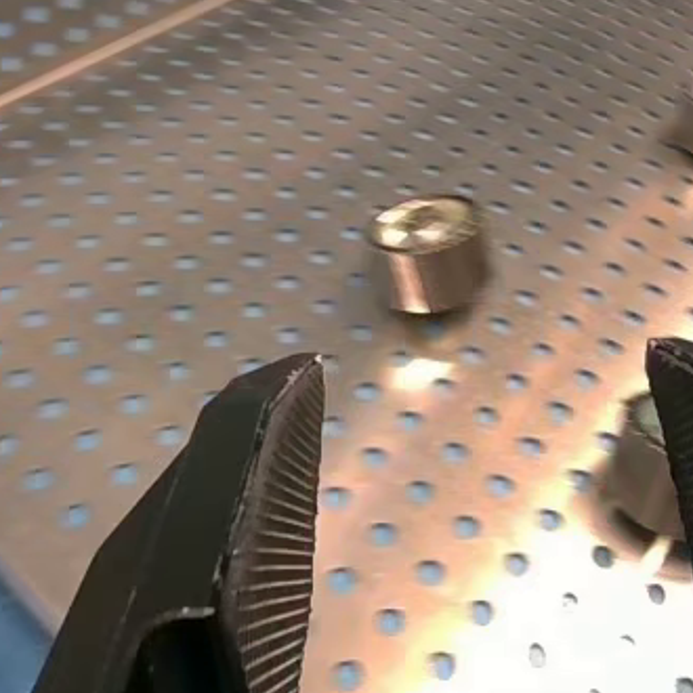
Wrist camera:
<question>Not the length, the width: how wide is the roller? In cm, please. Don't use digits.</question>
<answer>Three centimetres</answer>
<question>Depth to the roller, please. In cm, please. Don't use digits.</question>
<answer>Twenty-four centimetres</answer>
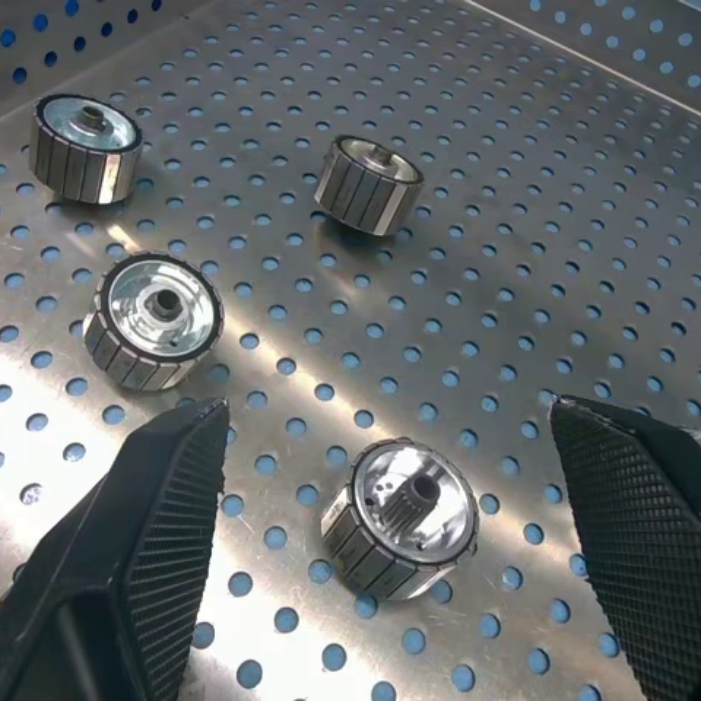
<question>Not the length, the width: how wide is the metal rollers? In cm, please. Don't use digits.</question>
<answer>Four centimetres</answer>
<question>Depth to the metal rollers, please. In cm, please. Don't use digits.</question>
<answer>Fifteen centimetres</answer>
